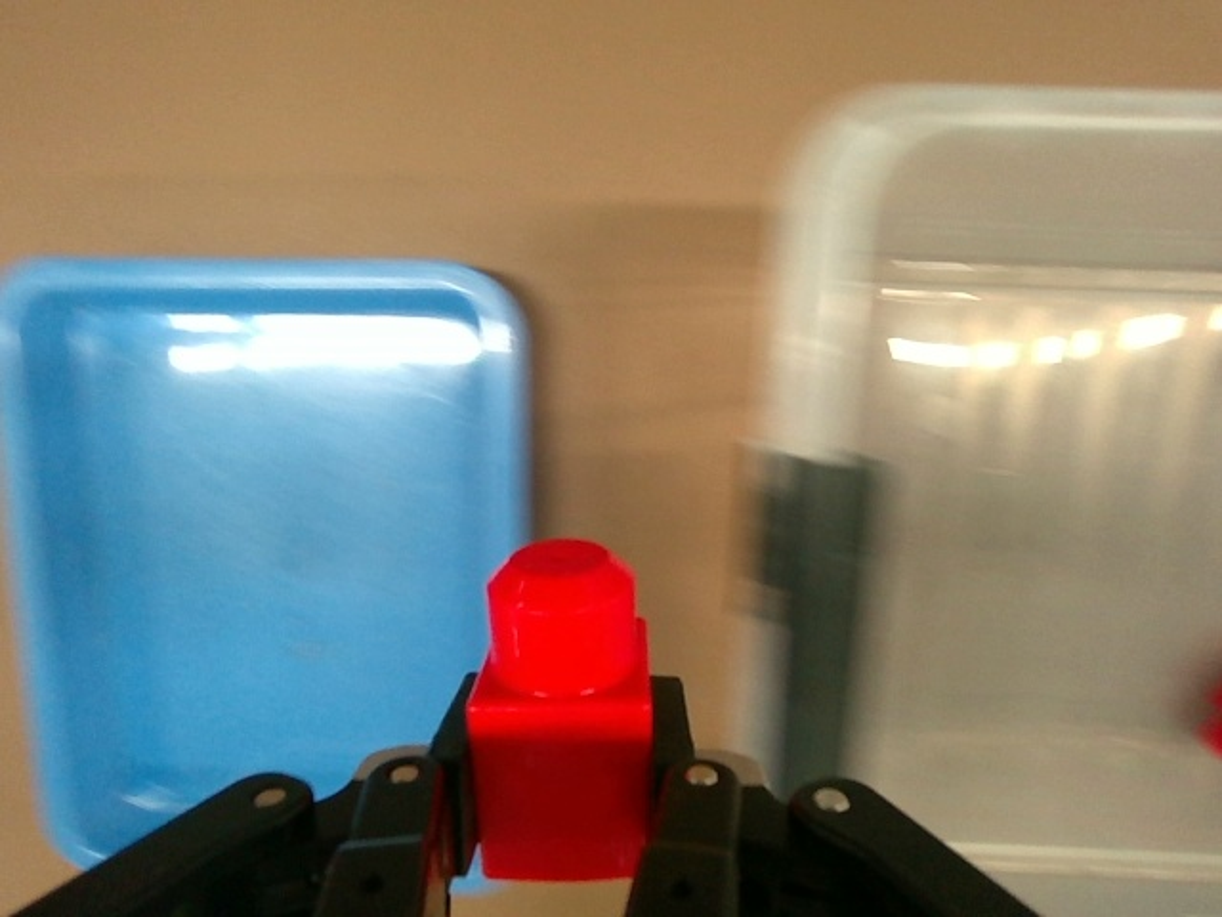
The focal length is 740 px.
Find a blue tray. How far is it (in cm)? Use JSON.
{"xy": [270, 453], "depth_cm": 38.8}
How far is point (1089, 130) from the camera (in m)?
0.193
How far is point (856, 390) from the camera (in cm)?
37.2
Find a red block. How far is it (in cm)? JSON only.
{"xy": [562, 702], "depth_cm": 12.2}
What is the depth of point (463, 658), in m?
0.403
